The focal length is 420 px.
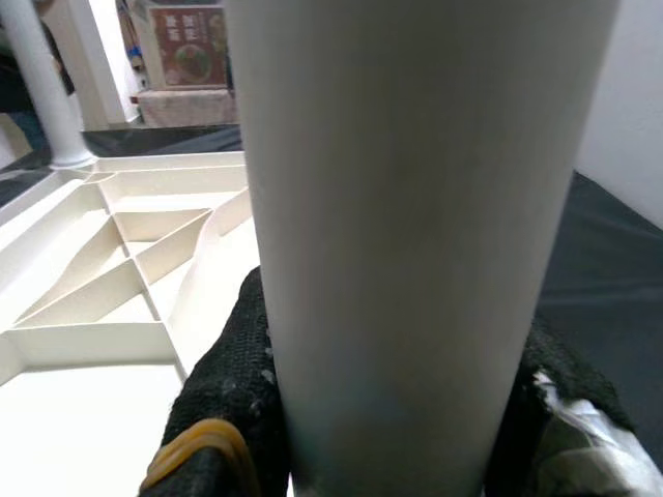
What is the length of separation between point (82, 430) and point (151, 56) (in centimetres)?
100.4

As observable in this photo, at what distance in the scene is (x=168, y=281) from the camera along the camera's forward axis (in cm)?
34.2

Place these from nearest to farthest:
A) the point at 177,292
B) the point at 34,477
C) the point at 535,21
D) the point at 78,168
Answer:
the point at 535,21
the point at 34,477
the point at 177,292
the point at 78,168

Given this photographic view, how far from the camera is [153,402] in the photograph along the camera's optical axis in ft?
0.819

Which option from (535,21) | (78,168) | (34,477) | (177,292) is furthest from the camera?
(78,168)

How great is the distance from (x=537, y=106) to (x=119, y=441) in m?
0.264

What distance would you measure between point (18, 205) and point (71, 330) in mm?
229

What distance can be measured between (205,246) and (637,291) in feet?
1.176

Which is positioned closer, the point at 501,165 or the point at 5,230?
the point at 501,165

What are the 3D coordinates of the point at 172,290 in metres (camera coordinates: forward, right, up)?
(0.332, -0.128, -0.039)

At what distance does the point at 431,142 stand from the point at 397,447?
0.039m

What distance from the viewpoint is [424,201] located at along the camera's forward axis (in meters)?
0.047

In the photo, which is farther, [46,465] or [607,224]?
[607,224]

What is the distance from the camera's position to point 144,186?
48.5cm

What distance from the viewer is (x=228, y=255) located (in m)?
0.369

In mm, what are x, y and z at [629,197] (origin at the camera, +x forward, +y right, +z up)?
(450, 324, 48)

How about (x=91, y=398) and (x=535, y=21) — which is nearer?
(x=535, y=21)

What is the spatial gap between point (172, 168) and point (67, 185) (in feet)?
0.381

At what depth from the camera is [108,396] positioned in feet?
0.835

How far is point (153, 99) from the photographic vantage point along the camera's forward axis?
3.298 feet

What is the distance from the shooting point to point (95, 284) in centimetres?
30.9

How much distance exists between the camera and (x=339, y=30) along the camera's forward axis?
0.131 feet

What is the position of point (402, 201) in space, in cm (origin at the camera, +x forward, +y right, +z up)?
(4.7, 0.8, 0.5)
